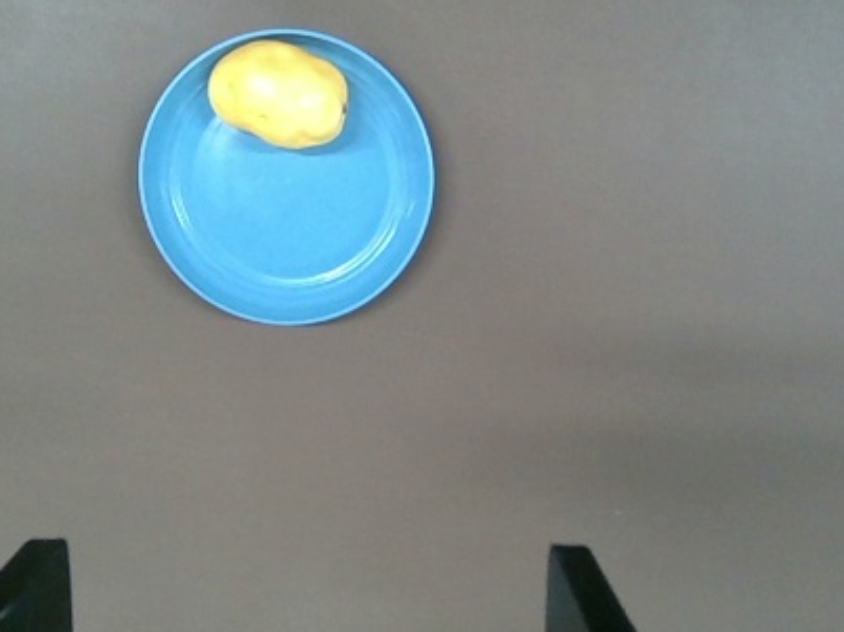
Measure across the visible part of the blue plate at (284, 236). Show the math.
True span ≈ 20.1 cm
Edges: (139, 177), (433, 177)
Span in the image = 433 − 139 = 294 px
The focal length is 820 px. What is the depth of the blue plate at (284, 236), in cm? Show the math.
Depth = focal length × true span ÷ span in the image = 820 × 20.1 ÷ 294 = 56.1 cm
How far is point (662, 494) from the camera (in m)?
0.604
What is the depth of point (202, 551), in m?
0.616
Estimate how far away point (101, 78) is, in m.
0.568
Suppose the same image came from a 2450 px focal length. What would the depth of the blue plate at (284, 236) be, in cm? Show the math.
Depth = focal length × true span ÷ span in the image = 2450 × 20.1 ÷ 294 = 167.5 cm
